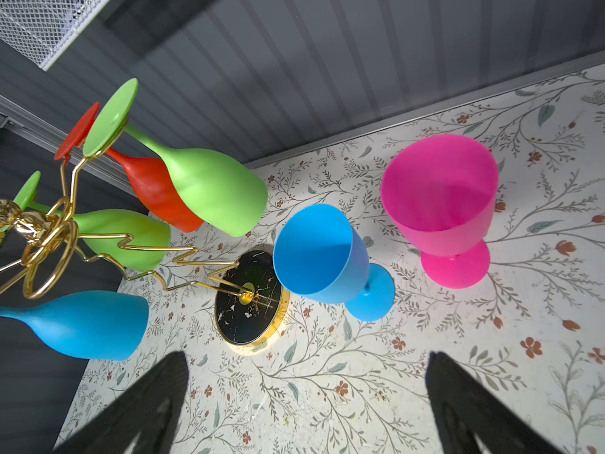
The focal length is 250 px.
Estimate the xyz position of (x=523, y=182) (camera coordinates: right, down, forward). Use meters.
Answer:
(0.273, -0.051, 0.307)

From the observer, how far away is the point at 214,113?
1.779 feet

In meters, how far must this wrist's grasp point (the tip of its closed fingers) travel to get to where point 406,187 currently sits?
0.191

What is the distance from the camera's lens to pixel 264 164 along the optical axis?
60.3 centimetres

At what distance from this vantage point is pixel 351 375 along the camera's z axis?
12.93 inches

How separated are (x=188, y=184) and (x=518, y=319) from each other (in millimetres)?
367

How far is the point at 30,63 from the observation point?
495mm

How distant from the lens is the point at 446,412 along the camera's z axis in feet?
0.271

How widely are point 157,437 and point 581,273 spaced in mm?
366

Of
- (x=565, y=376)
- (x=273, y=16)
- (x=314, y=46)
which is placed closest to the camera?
(x=565, y=376)

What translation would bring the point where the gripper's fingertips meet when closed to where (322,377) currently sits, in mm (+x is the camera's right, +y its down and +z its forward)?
(27, 141, 251)

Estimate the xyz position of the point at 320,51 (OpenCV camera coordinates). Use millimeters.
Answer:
(28, -259, 395)

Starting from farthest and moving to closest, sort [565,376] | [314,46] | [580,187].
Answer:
1. [314,46]
2. [580,187]
3. [565,376]

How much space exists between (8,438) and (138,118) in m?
0.729

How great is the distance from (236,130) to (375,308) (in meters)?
0.460

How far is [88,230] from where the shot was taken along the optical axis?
13.17 inches

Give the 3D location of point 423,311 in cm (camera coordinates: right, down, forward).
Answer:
(14.9, 9.8, 31.2)

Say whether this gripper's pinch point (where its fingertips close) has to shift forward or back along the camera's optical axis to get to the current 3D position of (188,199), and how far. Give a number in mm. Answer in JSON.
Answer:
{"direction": "forward", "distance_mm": 179}

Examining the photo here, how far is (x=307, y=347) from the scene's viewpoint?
375 mm

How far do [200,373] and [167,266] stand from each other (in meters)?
0.288

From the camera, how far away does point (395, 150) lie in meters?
0.424

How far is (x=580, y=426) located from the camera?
21.6 cm

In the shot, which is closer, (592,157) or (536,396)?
(536,396)

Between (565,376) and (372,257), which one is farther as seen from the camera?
(372,257)

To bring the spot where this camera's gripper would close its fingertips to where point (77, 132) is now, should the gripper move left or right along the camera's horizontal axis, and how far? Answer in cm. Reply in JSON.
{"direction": "left", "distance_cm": 25.4}

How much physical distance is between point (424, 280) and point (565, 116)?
26.0 cm

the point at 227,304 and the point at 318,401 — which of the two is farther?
the point at 227,304
